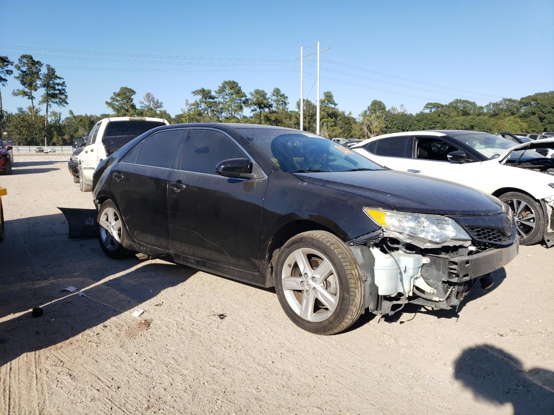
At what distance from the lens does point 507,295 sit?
4414 mm

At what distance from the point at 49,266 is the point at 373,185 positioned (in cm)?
409

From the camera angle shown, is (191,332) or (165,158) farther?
(165,158)

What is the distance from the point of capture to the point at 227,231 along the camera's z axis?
4.01 meters

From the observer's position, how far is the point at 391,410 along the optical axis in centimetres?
255

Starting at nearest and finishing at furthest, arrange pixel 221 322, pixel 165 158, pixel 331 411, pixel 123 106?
pixel 331 411
pixel 221 322
pixel 165 158
pixel 123 106

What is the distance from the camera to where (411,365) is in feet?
10.1

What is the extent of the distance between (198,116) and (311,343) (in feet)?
143

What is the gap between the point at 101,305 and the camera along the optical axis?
4.05 m

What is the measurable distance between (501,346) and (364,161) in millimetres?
2327

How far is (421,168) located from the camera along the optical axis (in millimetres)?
7625

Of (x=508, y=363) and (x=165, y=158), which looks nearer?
(x=508, y=363)

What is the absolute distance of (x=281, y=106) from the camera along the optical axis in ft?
160

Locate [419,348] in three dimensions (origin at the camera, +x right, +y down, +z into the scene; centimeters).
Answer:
(110, 109, 331)

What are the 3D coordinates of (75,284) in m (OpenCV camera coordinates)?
(-2.17, 0.83, 4.64)

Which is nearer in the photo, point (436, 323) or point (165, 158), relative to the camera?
point (436, 323)

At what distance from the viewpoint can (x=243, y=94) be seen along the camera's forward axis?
150 feet

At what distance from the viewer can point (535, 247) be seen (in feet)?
20.8

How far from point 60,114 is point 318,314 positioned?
7714 centimetres

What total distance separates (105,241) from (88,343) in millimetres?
2468

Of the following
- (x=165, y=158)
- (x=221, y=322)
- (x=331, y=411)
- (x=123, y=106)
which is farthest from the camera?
(x=123, y=106)

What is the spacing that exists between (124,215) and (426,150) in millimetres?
5421

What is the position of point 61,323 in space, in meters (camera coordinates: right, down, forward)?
(-1.84, 0.99, 3.68)
